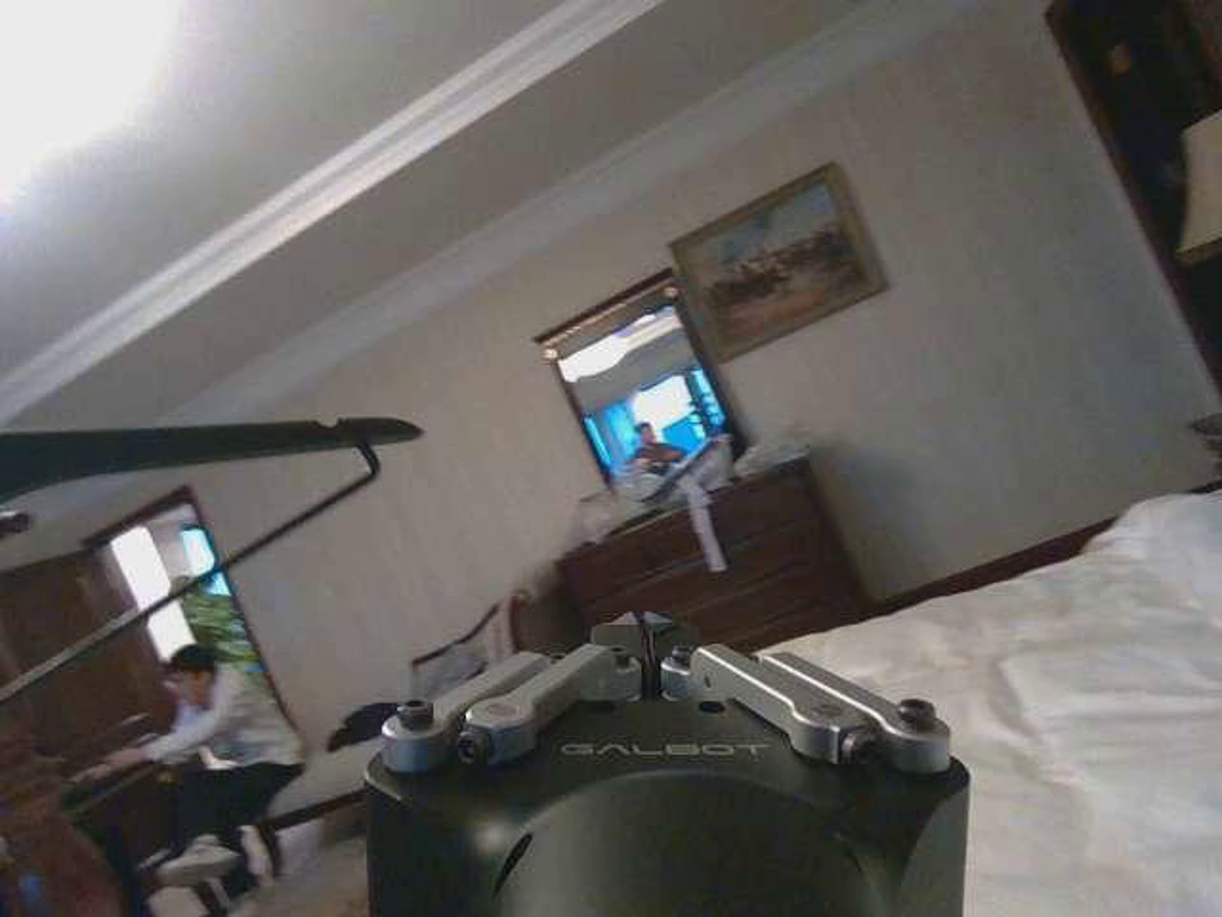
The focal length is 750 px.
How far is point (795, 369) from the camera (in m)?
3.477
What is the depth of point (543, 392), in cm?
380.9
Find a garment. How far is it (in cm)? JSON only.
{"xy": [243, 726], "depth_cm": 354.2}
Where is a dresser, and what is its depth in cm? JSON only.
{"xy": [791, 583], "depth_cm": 309.6}
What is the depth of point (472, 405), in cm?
391.7
